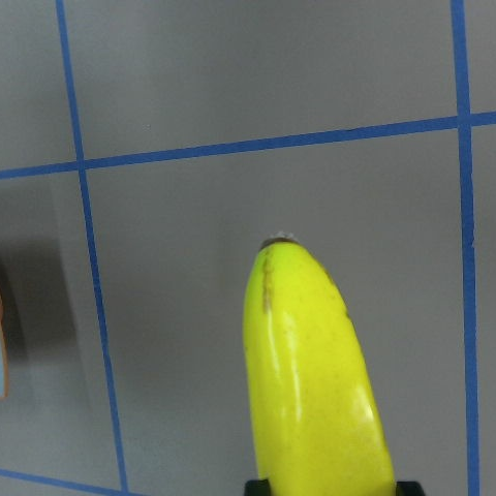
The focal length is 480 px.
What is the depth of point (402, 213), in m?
0.423
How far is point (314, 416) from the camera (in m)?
0.145
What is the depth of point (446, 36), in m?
0.389
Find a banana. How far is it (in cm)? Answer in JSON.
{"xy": [317, 431], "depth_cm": 14.4}
